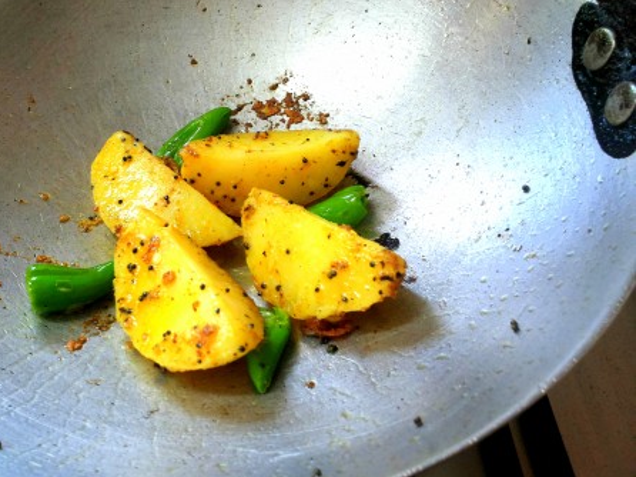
Point (479, 376) — depth? Tell me briefly.
12.6in from the camera.
Compute the norm of the vector from point (258, 392) to the potato wedge at (268, 164). Tell me briefly.
About 3.0in.
What depth would a depth sensor at the camera report for the potato wedge at (268, 164)? Tell me briefly.
Estimated at 15.0in.
How far is point (422, 232) to point (479, 376)? Tell me briefly.
Estimated: 2.8in.
What's the camera depth reading for point (258, 392)? Tell me briefly.
13.4in.
What's the range from the camera to point (422, 232)? Answer in a sentence.
I'd say 15.0in.
What distance separates point (40, 296) from the camera? Tell me briefly.
Roughly 14.3in from the viewpoint.
